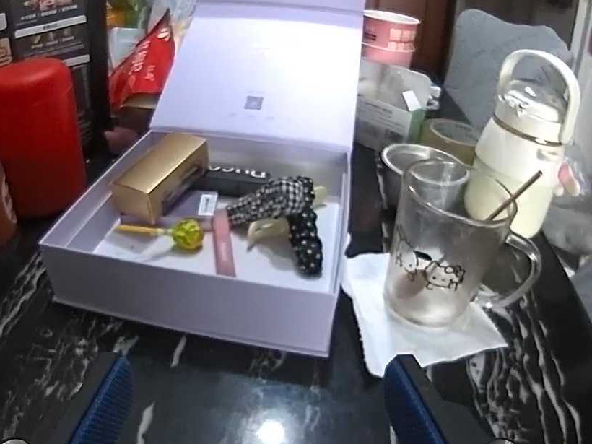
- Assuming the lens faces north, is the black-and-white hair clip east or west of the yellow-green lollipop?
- east
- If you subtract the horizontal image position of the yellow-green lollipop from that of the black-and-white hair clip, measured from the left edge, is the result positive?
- yes
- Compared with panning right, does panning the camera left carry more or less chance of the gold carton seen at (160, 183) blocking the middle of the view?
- more
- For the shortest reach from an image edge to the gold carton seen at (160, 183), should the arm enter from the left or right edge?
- left
